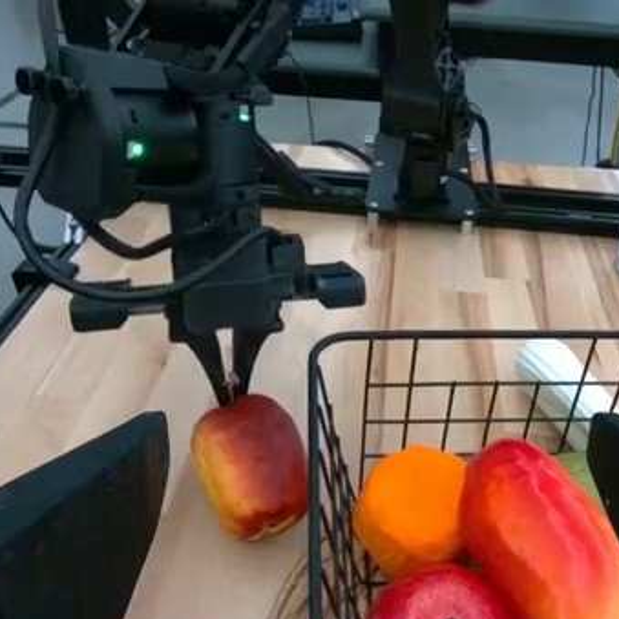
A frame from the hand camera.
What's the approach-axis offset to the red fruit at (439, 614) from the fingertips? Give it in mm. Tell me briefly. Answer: Around 103 mm forward.
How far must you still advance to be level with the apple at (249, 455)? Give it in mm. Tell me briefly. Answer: About 206 mm.
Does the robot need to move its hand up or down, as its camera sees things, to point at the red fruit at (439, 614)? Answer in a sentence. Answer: The answer is down.
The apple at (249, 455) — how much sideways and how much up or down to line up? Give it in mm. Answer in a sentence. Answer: You'd go 60 mm left and 135 mm down.
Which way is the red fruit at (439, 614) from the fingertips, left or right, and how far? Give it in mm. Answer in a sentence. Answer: That's 37 mm right.
